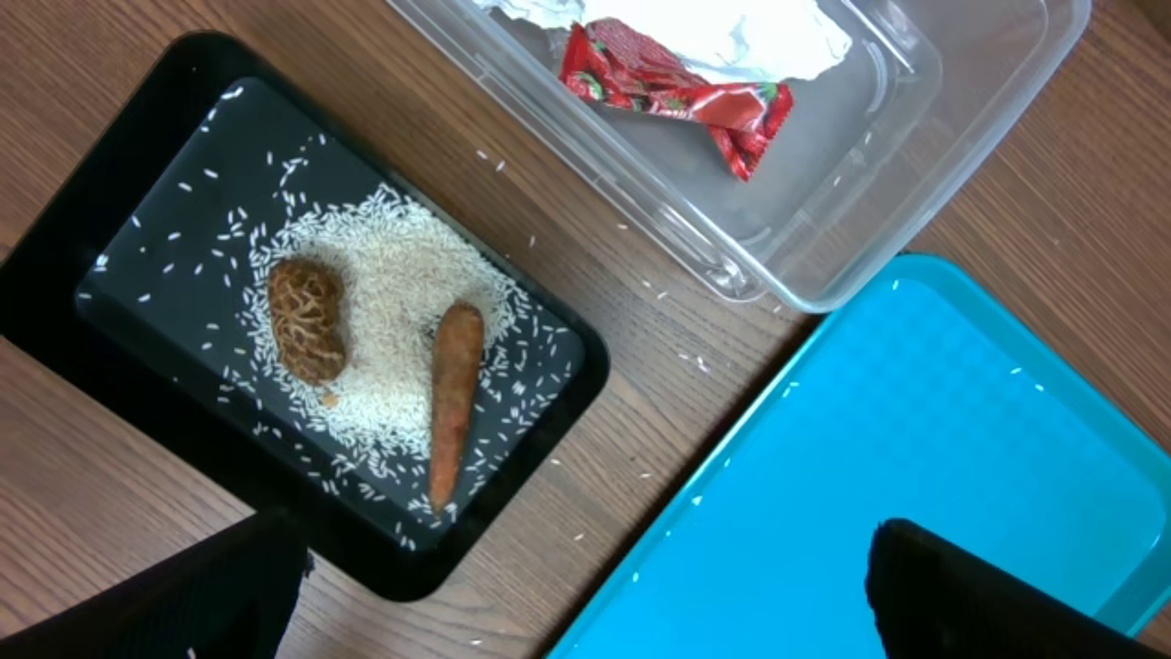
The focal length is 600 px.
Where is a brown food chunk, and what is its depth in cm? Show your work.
Position in the image: (302, 282)
Edge pixels: (304, 258), (308, 381)
Size in the image = sqrt((308 - 304)^2 + (381 - 258)^2) = 123 px
Actual size: about 6.6 cm
Depth = focal length * actual size / size in the image = 600 * 6.6 / 123 = 32.2 cm
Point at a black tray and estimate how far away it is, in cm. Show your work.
Position in the image: (119, 346)
Edge pixels: (84, 161), (514, 490)
Size in the image = sqrt((514 - 84)^2 + (490 - 161)^2) = 541 px
Actual size: about 27.7 cm
Depth = focal length * actual size / size in the image = 600 * 27.7 / 541 = 30.7 cm
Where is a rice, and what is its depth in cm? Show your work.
Position in the image: (408, 266)
Edge pixels: (299, 412), (432, 215)
Size in the image = sqrt((432 - 299)^2 + (412 - 215)^2) = 238 px
Actual size: about 13.7 cm
Depth = focal length * actual size / size in the image = 600 * 13.7 / 238 = 34.5 cm
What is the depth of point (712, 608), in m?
0.377
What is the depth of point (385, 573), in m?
0.341
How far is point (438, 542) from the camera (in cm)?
35.7
